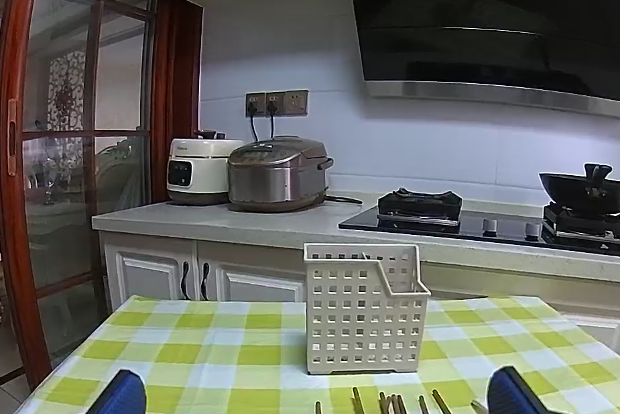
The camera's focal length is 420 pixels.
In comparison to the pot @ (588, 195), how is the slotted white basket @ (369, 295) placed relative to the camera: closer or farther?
closer
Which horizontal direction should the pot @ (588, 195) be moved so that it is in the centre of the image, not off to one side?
left
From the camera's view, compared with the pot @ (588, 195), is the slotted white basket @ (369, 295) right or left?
left
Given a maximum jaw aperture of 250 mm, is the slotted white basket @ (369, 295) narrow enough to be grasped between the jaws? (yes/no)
yes
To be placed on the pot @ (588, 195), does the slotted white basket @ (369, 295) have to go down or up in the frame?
up
